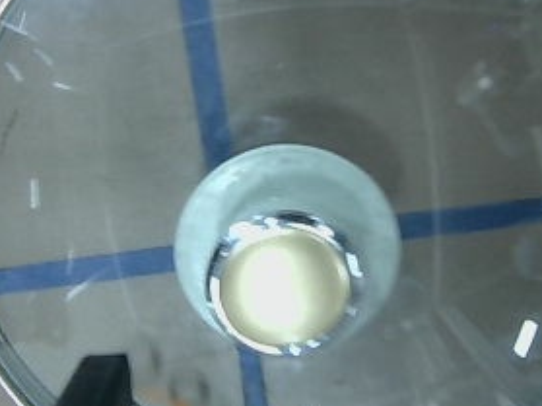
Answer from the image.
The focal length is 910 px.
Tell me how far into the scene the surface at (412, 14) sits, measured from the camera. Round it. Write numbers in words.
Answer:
twenty-nine centimetres
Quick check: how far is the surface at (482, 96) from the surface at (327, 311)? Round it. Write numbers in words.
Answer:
ten centimetres
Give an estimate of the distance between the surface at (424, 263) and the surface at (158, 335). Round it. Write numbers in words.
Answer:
ten centimetres
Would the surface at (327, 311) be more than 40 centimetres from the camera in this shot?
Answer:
no
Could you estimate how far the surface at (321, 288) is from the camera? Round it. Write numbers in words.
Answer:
twenty-five centimetres
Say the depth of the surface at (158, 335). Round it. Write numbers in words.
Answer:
thirty-three centimetres
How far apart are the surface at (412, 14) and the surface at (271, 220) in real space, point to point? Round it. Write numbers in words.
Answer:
nine centimetres
